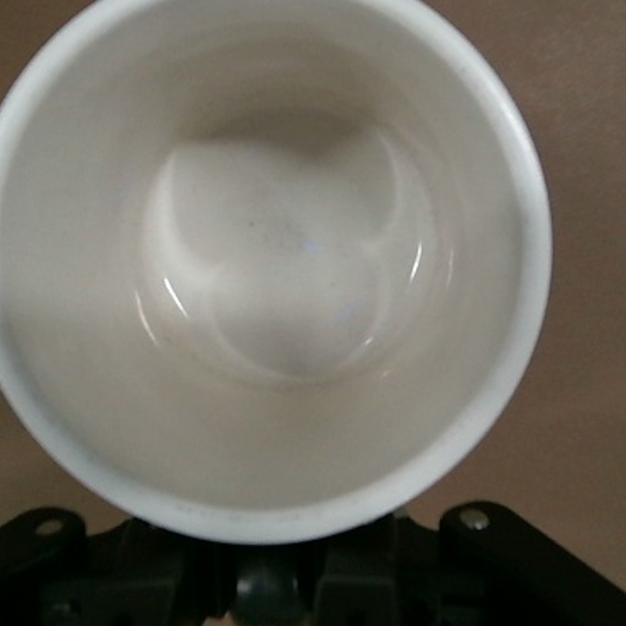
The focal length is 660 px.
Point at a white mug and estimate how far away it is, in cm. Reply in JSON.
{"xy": [259, 237], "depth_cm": 18.8}
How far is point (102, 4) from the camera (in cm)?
10.5
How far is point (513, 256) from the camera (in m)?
0.110
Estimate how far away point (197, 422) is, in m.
0.141
